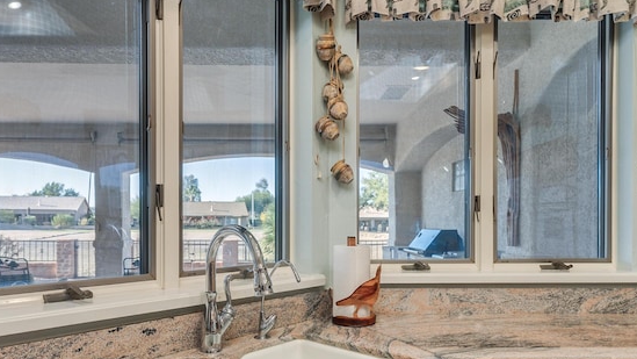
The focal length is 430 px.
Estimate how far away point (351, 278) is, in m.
1.552
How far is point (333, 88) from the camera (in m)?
1.737
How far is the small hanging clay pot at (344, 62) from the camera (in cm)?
175.6
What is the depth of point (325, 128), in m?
1.714
